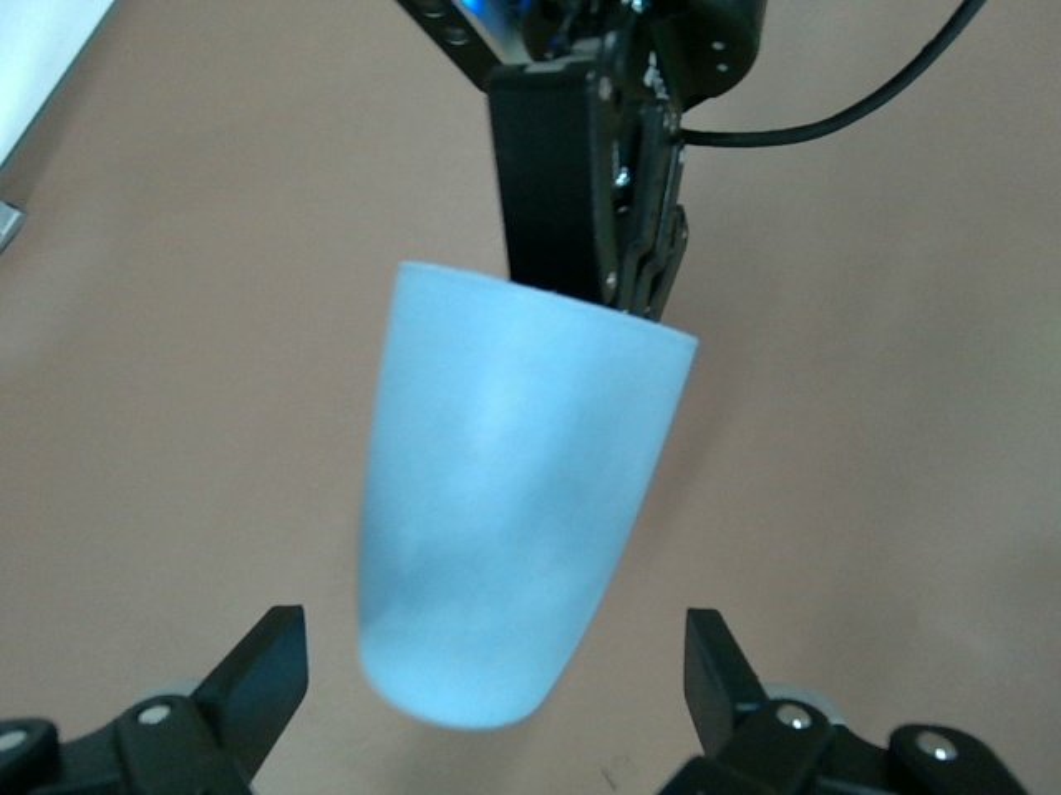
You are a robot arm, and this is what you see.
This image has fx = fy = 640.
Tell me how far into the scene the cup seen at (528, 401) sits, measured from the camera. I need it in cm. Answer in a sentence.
The depth of the cup seen at (528, 401) is 15.5 centimeters.

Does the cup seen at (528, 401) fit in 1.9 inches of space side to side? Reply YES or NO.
NO

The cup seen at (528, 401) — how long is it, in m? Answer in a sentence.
From one end to the other, the cup seen at (528, 401) is roughly 0.116 meters.

